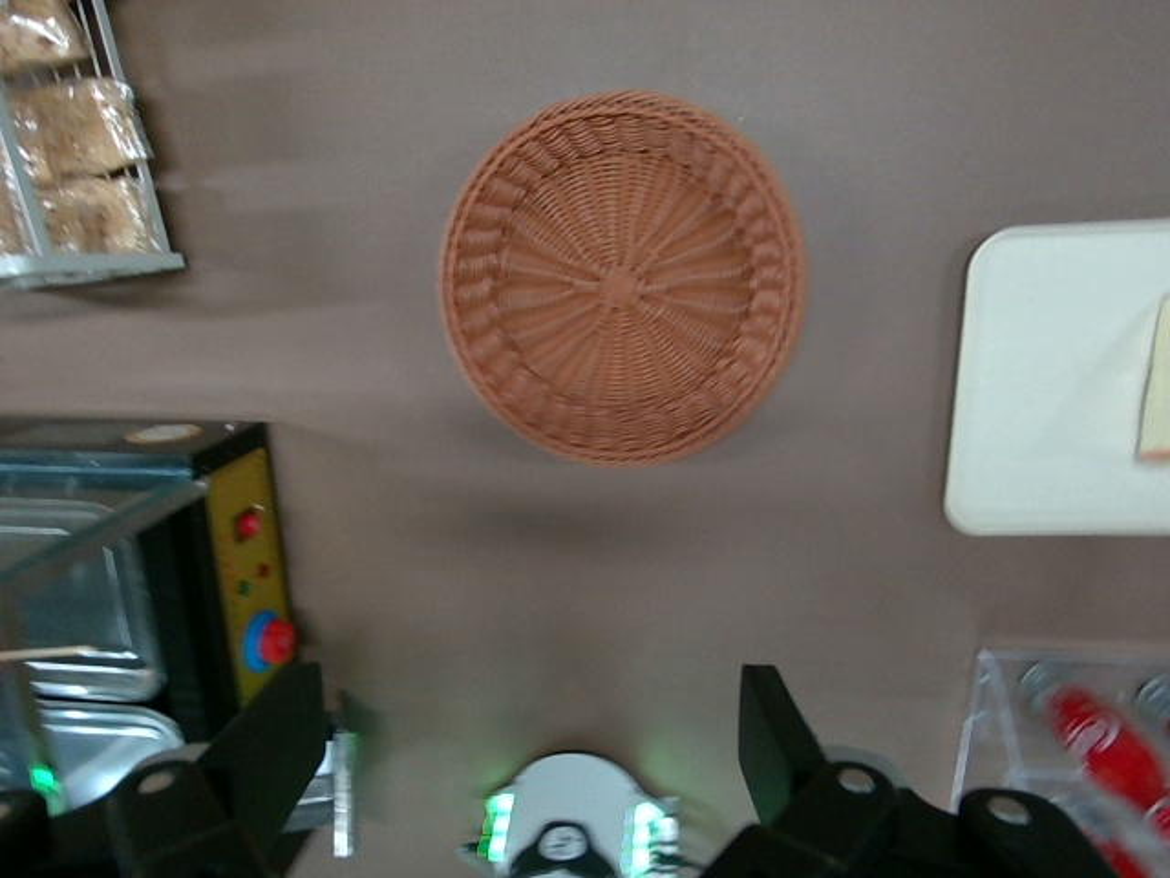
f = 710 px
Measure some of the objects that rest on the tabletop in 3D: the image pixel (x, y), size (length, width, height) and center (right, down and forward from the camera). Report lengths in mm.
- brown wicker basket: [622, 275], [285, 285, 53], [30, -125, 596] mm

